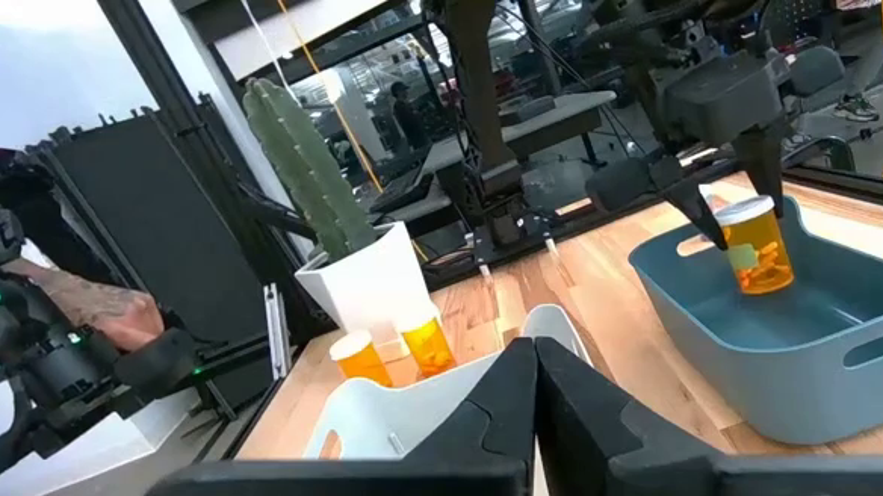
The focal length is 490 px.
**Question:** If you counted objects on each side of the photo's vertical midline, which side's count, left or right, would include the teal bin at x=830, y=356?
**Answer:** Right

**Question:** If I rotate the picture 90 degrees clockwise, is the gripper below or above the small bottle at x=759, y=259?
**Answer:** Above

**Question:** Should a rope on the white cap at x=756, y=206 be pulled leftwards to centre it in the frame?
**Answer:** Yes

